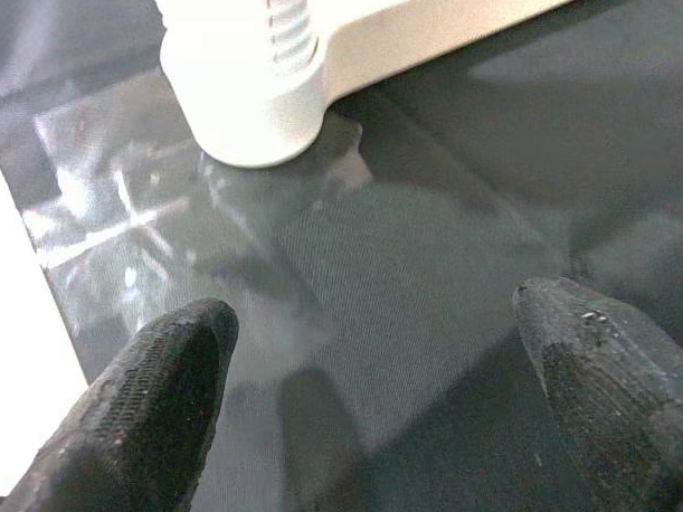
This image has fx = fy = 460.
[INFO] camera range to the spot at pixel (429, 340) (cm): 14
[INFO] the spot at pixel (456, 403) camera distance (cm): 13
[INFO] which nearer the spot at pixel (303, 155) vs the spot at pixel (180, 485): spot at pixel (180, 485)
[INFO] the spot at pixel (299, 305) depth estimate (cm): 15
